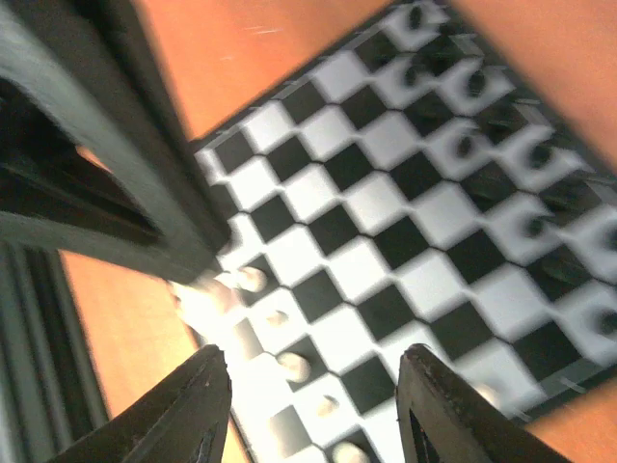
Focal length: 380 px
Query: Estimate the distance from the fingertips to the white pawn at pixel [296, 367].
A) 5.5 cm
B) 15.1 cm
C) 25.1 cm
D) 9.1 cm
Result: B) 15.1 cm
